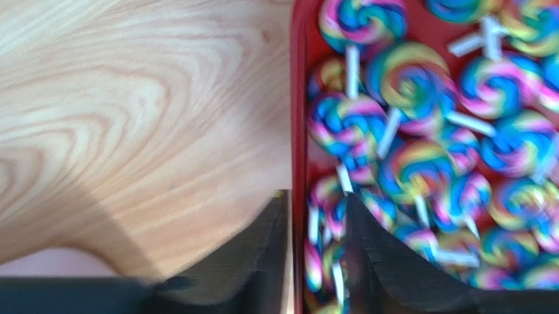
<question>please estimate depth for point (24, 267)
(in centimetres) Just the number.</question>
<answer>21.2</answer>
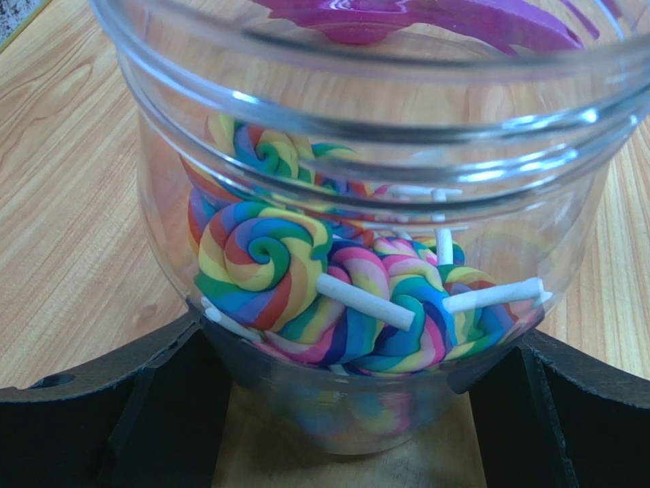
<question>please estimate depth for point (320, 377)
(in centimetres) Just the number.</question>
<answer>7.8</answer>
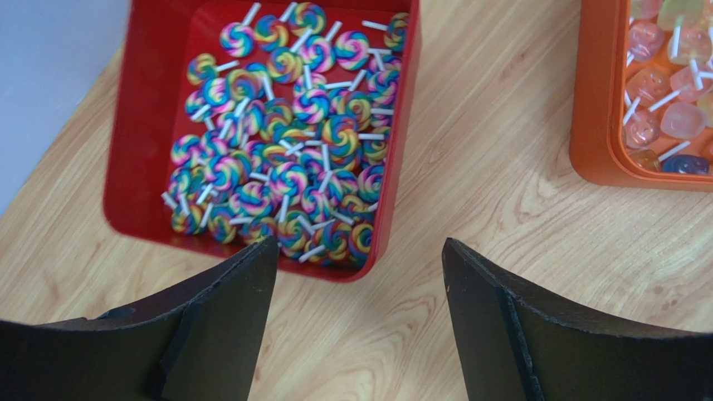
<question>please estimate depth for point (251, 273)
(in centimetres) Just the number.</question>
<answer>11.2</answer>
